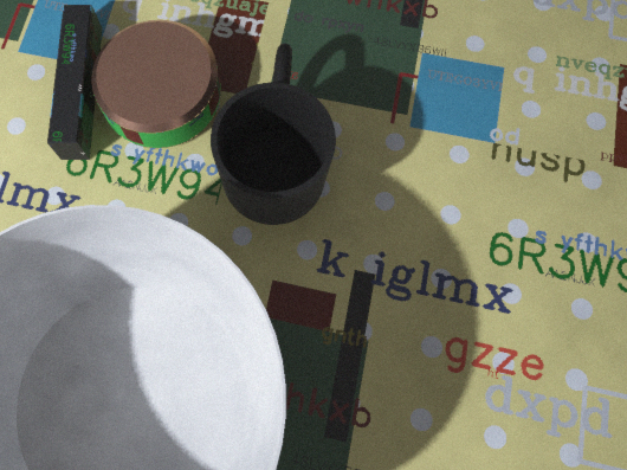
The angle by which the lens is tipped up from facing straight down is 15°.
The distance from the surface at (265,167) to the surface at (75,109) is 13.2 cm.
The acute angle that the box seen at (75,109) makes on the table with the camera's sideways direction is 89°.
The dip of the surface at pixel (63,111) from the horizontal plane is 0°.
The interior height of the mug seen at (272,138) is 5.9 cm.
